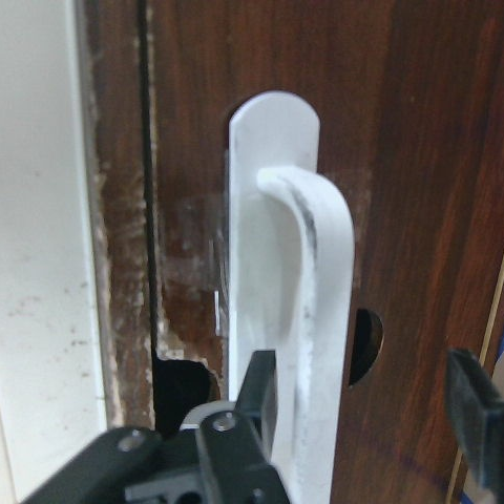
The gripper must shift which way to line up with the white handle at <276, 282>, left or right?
left
